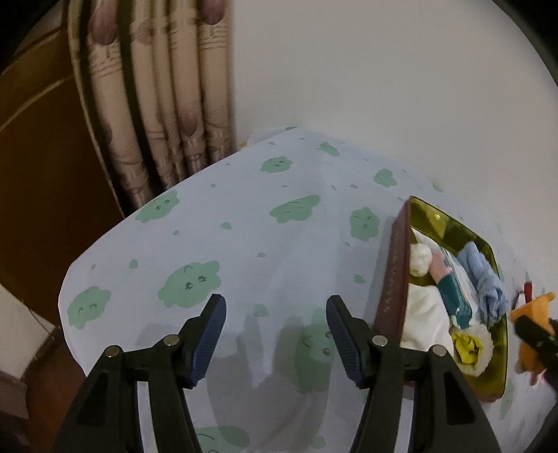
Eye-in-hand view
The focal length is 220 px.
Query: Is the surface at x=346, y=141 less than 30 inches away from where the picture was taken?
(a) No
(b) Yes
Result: (b) Yes
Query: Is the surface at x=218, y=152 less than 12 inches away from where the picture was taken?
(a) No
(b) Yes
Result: (a) No
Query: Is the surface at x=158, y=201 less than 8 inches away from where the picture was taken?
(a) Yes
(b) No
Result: (b) No
